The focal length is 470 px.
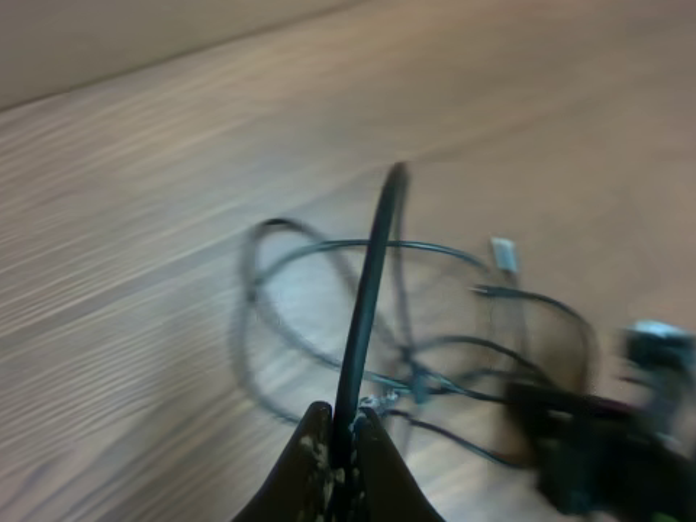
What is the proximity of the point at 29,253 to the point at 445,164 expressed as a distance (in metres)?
0.343

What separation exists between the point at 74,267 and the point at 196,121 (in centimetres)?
14.9

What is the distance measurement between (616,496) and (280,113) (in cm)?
36.9

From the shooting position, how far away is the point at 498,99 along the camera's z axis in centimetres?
45.4

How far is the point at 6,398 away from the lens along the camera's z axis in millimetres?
322

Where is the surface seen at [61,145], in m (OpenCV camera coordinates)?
(-0.222, -0.089, 0.363)

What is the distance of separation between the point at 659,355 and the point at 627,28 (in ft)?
1.304

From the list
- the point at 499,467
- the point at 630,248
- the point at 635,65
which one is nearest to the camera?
the point at 499,467

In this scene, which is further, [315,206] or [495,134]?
[495,134]

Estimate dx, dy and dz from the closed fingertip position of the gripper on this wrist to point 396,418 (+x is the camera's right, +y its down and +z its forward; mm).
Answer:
(39, 91, 278)

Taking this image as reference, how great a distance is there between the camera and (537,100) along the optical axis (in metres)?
0.464

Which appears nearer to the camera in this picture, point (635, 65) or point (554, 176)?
point (554, 176)

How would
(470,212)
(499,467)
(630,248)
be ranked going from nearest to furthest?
(499,467) → (470,212) → (630,248)

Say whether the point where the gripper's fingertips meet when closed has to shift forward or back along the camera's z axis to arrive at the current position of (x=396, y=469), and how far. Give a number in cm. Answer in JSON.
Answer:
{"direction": "back", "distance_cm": 2.9}

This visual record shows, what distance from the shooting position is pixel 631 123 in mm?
483

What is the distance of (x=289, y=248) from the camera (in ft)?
1.257

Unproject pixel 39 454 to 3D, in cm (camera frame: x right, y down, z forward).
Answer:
(-21.0, 13.2, 31.9)

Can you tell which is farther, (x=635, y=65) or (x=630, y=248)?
(x=635, y=65)

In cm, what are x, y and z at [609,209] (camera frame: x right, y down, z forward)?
(25.5, -5.0, 45.5)

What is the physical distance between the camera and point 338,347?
0.375 m

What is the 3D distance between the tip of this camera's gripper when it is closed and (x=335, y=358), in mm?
281

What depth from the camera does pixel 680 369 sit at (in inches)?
11.57

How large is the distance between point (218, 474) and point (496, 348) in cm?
24.3

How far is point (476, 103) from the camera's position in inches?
17.66

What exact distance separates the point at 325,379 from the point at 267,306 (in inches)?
2.85

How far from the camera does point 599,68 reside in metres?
0.489

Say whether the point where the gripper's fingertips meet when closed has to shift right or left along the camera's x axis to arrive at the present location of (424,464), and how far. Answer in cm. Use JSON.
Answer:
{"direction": "right", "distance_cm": 6.1}
